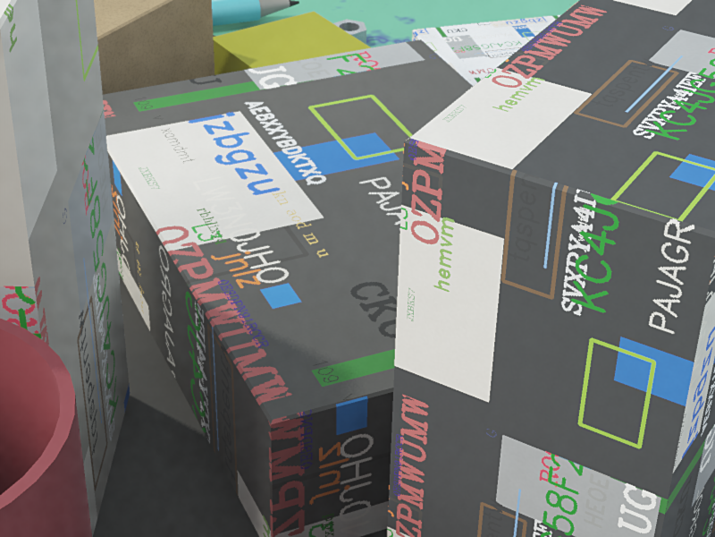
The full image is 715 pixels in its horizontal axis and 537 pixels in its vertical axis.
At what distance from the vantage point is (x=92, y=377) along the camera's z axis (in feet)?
1.326

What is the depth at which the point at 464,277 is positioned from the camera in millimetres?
271

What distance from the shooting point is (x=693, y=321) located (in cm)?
24.7

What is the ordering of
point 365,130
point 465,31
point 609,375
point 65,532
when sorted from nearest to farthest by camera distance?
point 609,375
point 65,532
point 365,130
point 465,31

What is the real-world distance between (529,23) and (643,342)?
0.399 m

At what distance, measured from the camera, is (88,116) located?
0.388 meters

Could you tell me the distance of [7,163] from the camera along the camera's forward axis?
1.028 ft

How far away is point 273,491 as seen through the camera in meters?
0.389

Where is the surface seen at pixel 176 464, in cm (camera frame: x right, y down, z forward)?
(-5.7, 6.2, 44.0)

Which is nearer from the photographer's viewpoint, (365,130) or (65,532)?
(65,532)

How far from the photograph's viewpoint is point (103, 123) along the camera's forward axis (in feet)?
1.338

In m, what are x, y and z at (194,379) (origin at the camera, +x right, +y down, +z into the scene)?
(-0.052, 0.036, 0.448)

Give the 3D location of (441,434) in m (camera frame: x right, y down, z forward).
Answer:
(0.018, 0.035, 0.295)

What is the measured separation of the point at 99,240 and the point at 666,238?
0.210 m

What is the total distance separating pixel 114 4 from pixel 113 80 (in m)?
0.034

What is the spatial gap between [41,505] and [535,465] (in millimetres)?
98

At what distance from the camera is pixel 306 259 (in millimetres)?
440

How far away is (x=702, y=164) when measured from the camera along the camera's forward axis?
0.256 m

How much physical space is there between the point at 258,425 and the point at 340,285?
6.1 centimetres

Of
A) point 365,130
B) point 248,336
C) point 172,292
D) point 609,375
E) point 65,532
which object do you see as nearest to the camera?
point 609,375

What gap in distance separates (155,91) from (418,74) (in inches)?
4.05

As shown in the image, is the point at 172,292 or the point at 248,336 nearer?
the point at 248,336

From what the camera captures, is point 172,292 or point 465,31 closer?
point 172,292
